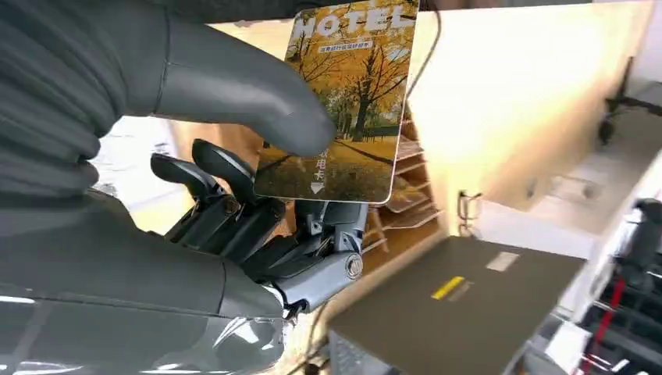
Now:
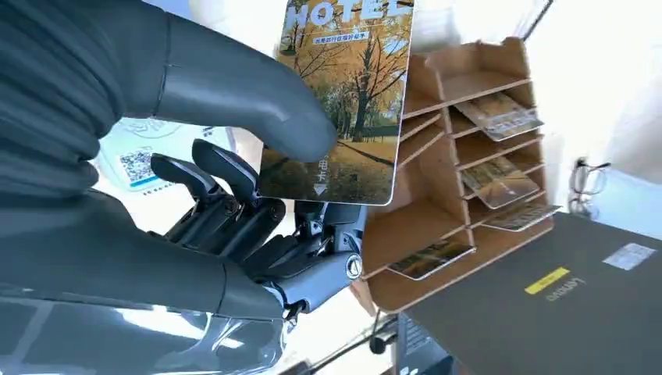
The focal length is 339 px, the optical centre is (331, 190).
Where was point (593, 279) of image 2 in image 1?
[481, 282]
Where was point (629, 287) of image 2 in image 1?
[504, 282]
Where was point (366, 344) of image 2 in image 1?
[301, 371]
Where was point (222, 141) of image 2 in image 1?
hidden
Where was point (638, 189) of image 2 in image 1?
[503, 212]
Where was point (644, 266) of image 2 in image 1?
[512, 267]
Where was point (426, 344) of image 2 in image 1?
[357, 369]
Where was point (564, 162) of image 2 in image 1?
[450, 193]
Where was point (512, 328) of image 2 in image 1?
[425, 326]
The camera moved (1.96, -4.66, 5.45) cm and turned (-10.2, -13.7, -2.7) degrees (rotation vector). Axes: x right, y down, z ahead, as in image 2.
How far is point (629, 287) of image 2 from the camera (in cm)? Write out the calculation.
Match in image 1: (504, 282)
Lens distortion: small
Corrected for the turn = (504, 282) rotated by (10.2, 13.7, 2.7) degrees = (609, 240)
Disparity in y = 240 - 287 = -47 px
Pixels from centre = 240 - 190 = 50 px
Depth = (focal length * move down - pixels from centre * move ahead) / disparity = (339 * (-4.66) - 50 * 5.45) / (-47) = (-1579.74 - 272.5) / (-47) = -1852.24 / (-47) = 39.4 cm
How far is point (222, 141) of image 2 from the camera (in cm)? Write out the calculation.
Match in image 1: hidden, so can't triangulate
Depth by eye ≈ 27.4 cm
